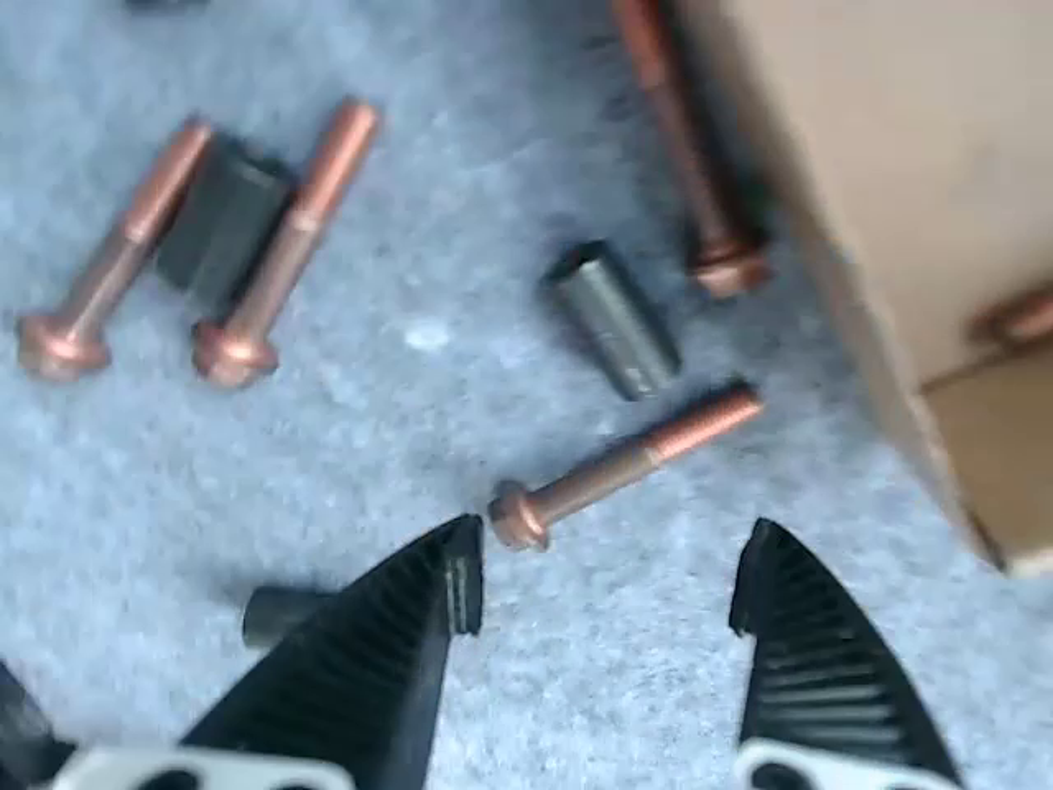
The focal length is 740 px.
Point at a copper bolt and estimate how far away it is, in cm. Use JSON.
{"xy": [524, 514], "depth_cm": 18.9}
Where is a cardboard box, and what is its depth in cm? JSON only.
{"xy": [897, 119], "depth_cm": 15.5}
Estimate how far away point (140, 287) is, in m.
0.179
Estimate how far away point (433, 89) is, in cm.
15.8
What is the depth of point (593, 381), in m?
0.185
